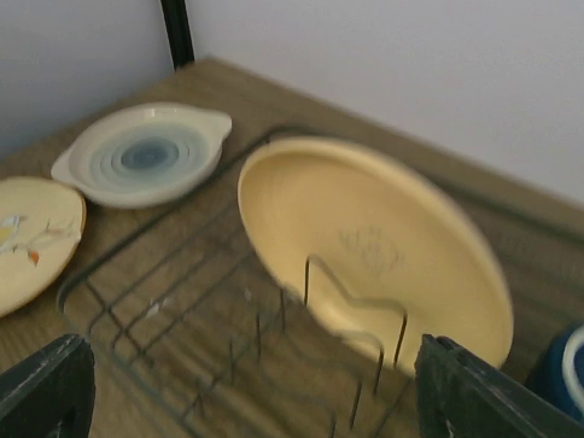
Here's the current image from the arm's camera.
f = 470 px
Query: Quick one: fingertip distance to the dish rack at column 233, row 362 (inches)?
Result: The gap is 11.9 inches.
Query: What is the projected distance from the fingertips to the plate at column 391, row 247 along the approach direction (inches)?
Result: 7.6 inches along the approach axis.
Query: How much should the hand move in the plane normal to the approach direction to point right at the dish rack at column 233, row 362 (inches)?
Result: It's 0.7 inches to the left and 8.4 inches down.
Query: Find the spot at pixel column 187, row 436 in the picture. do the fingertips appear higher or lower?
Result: In the picture, the fingertips appear higher than the spot at pixel column 187, row 436.
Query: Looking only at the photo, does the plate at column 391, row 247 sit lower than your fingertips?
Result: No.
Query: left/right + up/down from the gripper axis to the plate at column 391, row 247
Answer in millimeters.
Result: To line the gripper up with the plate at column 391, row 247 in its own frame, it should move 89 millimeters to the right and 90 millimeters down.
